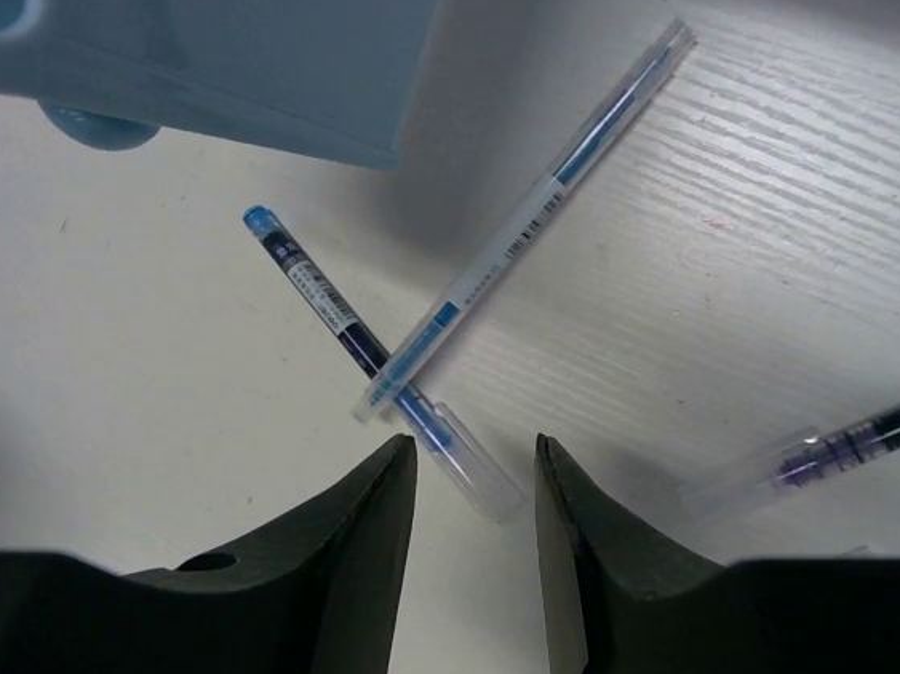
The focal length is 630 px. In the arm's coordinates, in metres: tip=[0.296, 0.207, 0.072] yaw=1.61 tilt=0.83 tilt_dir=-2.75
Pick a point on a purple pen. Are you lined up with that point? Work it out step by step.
Purple pen: pixel (884, 430)
Going straight down, the gripper lands at: (546, 413)
Error right in the picture ≈ 0.095 m
Error up in the picture ≈ 0.002 m
Picture right, in the arm's axes = (cos(yaw), sin(yaw)) = (cos(1.61), sin(1.61)) = (-0.039, 0.999)
Picture up, in the arm's axes = (-sin(yaw), cos(yaw)) = (-0.999, -0.039)
Move = error right × picture right + error up × picture up = 0.095 × (-0.039, 0.999) + 0.002 × (-0.999, -0.039) = (-0.006, 0.095) m
New position = tip + move = (0.296, 0.207) + (-0.006, 0.095) = (0.290, 0.302) m
Length of the move = √((-0.006)² + 0.095²) = 0.095 m
Lined up (within 0.02 m)? 0.095 ≥ 0.02, so no
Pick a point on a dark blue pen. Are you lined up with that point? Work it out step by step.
Dark blue pen: pixel (328, 304)
Going straight down, the gripper lands at: (546, 413)
Error right in the picture ≈ -0.077 m
Error up in the picture ≈ 0.035 m
Picture right, in the arm's axes = (cos(yaw), sin(yaw)) = (cos(1.61), sin(1.61)) = (-0.039, 0.999)
Picture up, in the arm's axes = (-sin(yaw), cos(yaw)) = (-0.999, -0.039)
Move = error right × picture right + error up × picture up = -0.077 × (-0.039, 0.999) + 0.035 × (-0.999, -0.039) = (-0.032, -0.078) m
New position = tip + move = (0.296, 0.207) + (-0.032, -0.078) = (0.264, 0.129) m
Length of the move = √((-0.032)² + (-0.078)²) = 0.084 m
Lined up (within 0.02 m)? 0.084 ≥ 0.02, so no
